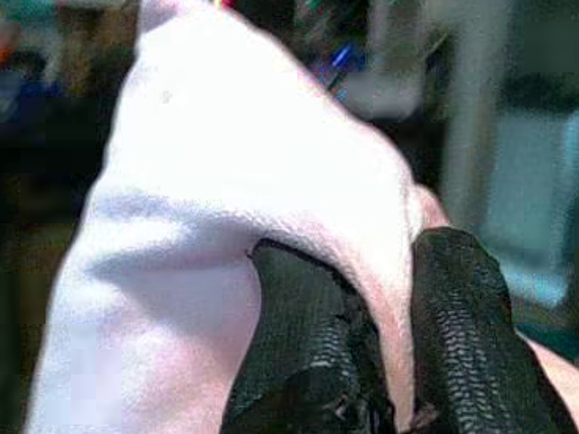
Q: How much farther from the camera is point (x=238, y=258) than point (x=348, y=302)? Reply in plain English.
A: 1.2 inches farther.
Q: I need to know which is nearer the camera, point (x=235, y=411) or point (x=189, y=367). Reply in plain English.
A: Point (x=235, y=411) is nearer.
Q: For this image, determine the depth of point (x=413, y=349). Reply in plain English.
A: That's 2.7 inches.
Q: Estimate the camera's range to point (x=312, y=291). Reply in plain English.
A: 2.9 inches.
